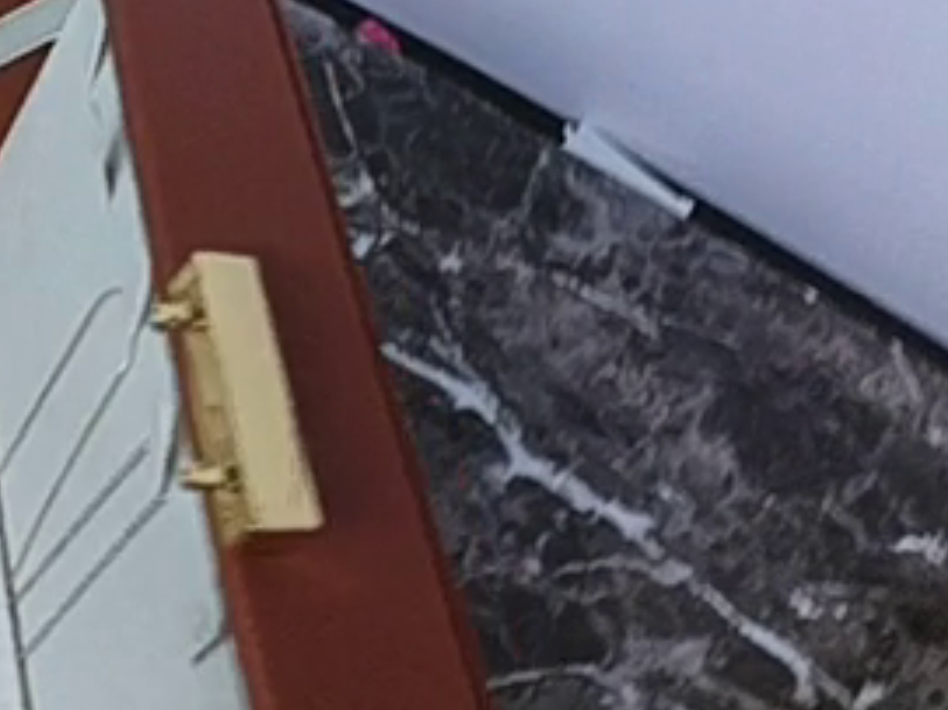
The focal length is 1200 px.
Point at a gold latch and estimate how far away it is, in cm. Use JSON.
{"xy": [250, 463], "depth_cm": 12.1}
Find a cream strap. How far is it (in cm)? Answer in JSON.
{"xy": [22, 33], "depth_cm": 21.9}
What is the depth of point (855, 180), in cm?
47.6
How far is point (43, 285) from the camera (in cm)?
21.7
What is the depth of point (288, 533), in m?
0.122
